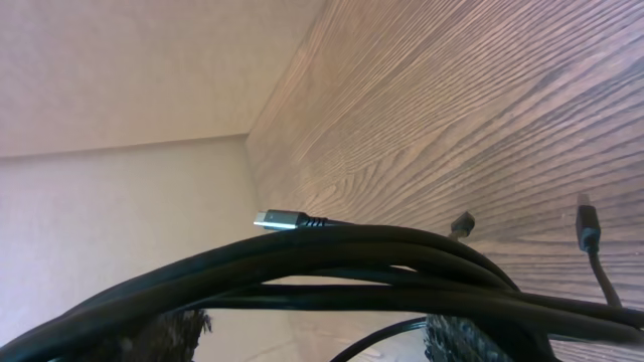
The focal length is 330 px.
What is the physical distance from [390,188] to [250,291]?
38.1 cm

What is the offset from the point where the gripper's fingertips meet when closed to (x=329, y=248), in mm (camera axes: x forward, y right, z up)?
(-24, 2, 20)

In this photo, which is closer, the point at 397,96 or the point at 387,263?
the point at 387,263

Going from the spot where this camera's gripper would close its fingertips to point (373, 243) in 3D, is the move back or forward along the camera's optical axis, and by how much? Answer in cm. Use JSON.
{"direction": "back", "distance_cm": 2.2}

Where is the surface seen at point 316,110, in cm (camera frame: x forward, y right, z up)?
(57.8, -0.5, 12.2)

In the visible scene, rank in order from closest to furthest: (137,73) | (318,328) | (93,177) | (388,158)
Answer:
(388,158) → (137,73) → (318,328) → (93,177)

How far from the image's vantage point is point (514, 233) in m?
0.291

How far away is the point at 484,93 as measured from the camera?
293 millimetres

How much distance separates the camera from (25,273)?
721mm

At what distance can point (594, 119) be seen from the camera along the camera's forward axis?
0.738 feet

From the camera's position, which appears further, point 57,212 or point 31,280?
point 57,212

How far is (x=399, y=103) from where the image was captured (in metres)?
0.390

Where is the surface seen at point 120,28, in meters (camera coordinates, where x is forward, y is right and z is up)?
(0.436, -0.268, 0.203)

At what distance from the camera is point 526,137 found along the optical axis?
267 millimetres

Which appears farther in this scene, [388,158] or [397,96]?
[388,158]

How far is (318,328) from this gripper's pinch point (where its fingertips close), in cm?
72.5

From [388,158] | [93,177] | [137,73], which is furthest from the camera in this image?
[93,177]

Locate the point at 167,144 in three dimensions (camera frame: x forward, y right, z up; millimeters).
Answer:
(924, -430, 99)

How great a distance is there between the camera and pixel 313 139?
60.6cm

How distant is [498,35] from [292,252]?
0.291m

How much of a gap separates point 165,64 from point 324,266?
0.575 m

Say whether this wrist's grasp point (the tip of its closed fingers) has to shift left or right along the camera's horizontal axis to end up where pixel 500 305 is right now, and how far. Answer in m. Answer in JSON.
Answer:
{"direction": "right", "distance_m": 0.038}

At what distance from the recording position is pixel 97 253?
2.591 ft

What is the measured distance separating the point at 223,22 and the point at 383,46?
24.5 centimetres

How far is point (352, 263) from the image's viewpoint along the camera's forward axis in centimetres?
7.2

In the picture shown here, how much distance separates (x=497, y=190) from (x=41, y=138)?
82.9 centimetres

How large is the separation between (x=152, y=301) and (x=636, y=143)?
0.922ft
